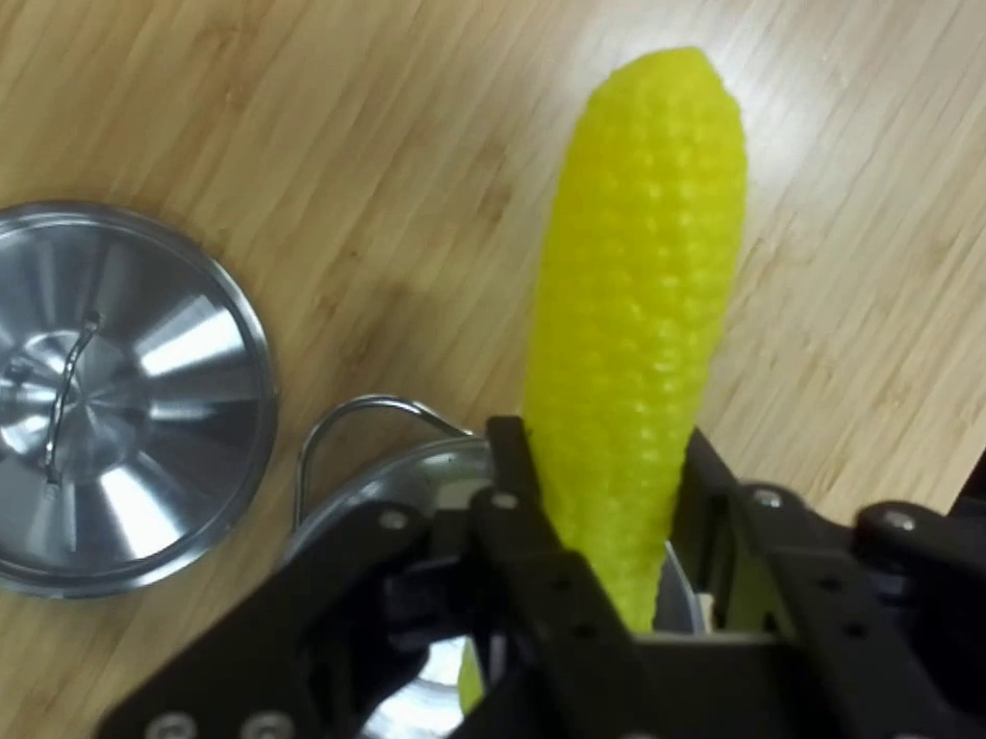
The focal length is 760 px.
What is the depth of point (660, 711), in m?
0.07
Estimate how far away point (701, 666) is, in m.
0.09
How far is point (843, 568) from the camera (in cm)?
10.1
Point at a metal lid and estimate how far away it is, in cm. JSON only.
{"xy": [72, 411], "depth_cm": 23.6}
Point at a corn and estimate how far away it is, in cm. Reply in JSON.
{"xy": [640, 257], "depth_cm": 12.9}
